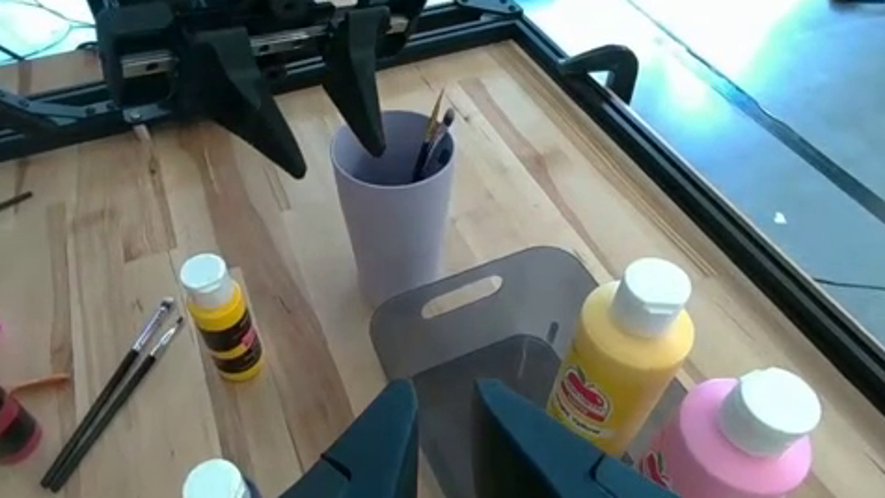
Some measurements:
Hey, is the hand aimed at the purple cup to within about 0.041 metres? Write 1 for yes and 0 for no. 1
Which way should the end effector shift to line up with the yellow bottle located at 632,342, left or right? Right.
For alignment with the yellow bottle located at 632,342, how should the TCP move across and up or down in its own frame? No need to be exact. Right: 0.09 metres, down: 0.05 metres.
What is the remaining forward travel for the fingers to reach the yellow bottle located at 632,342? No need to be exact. 0.14 metres.
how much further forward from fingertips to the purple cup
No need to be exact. 0.25 metres.
